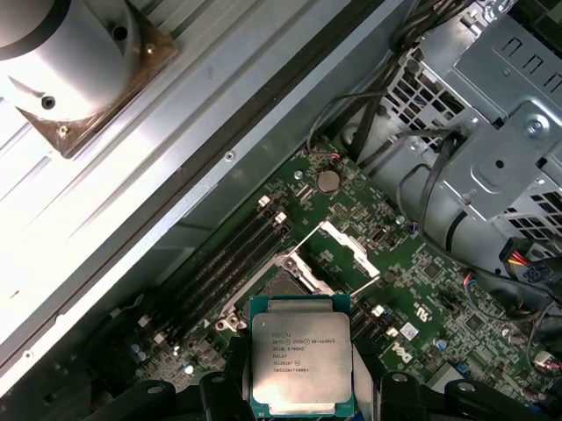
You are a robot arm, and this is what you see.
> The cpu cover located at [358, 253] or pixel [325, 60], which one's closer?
pixel [325, 60]
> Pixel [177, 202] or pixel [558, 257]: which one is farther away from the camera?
pixel [558, 257]
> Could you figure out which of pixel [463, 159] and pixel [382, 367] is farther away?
pixel [463, 159]
